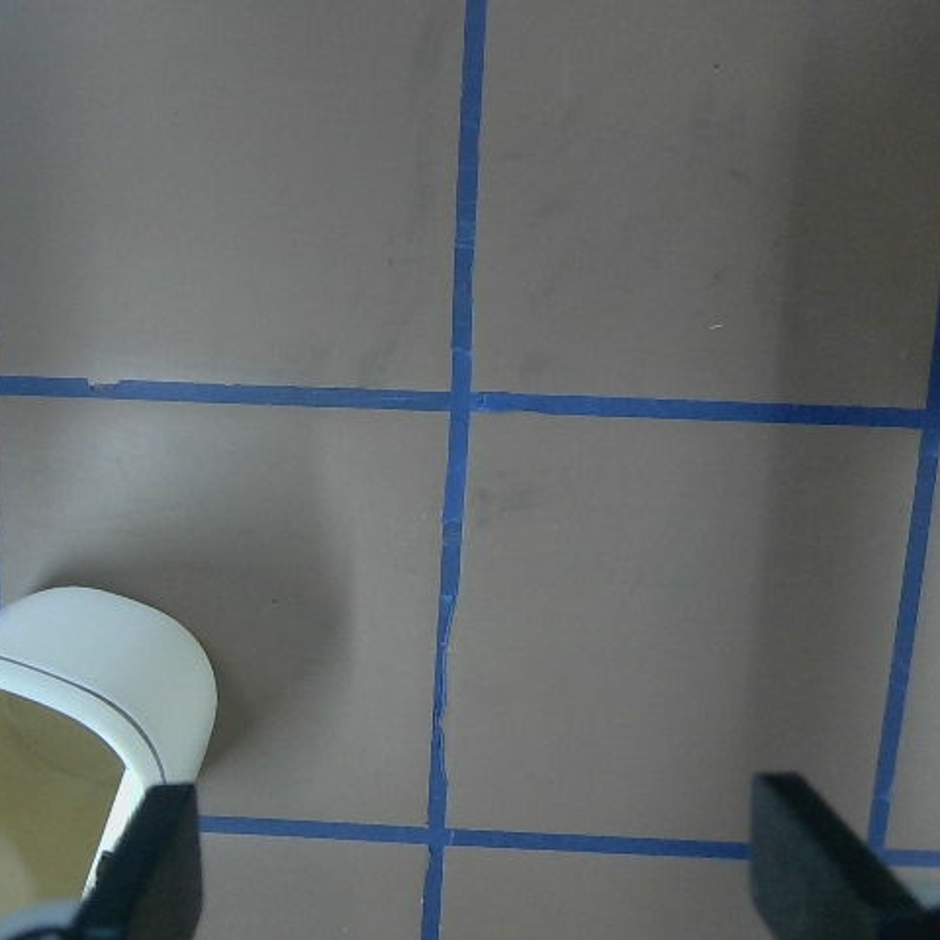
The remaining forward travel before the fingers are even with the can seen at column 93, row 676 is 20.7 centimetres.
Compared with the fingertips, the can seen at column 93, row 676 sits off to the side by 13.9 centimetres left.
